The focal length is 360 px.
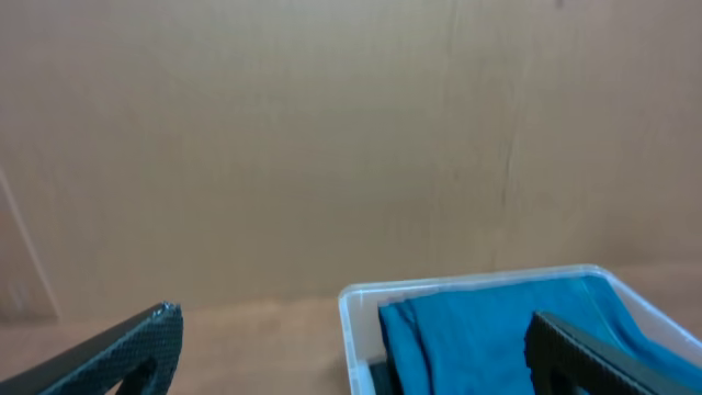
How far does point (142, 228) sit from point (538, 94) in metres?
0.711

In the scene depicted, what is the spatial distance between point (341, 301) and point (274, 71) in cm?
34.5

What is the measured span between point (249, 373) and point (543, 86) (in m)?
0.663

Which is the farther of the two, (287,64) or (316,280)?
(316,280)

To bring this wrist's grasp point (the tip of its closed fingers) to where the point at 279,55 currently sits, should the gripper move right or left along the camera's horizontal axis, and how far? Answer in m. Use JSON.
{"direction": "left", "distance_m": 0.109}

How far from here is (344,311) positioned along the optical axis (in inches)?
17.57

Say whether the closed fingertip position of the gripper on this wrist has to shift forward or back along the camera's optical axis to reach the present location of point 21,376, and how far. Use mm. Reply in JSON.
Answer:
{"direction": "back", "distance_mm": 36}

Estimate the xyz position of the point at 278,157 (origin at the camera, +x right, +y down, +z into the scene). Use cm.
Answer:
(-12.3, -6.8, 58.0)

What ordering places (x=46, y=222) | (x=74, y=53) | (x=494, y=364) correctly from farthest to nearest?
(x=46, y=222) > (x=74, y=53) > (x=494, y=364)

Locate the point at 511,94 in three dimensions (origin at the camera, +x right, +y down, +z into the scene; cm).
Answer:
(26.9, -17.8, 60.6)

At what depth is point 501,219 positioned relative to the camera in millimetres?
694

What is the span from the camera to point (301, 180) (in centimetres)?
60.0

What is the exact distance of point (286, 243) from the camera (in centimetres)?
63.9

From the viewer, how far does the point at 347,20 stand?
1.713 ft

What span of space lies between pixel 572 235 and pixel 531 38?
404 millimetres

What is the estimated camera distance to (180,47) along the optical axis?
1.639ft

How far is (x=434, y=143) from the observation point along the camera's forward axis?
61.5 cm

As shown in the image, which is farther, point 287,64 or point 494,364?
point 287,64

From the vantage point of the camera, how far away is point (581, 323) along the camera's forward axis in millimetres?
434

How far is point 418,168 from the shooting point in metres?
0.626

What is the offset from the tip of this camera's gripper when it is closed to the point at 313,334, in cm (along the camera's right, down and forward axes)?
(-6.7, 19.1, 49.7)

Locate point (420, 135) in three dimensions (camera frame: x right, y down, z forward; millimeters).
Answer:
(113, -108, 606)

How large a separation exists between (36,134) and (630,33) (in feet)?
3.128

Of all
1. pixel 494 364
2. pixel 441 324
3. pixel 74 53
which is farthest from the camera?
pixel 74 53

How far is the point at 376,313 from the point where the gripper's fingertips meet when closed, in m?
0.411

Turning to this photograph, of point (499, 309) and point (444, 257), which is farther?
point (444, 257)

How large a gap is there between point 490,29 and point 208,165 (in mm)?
497
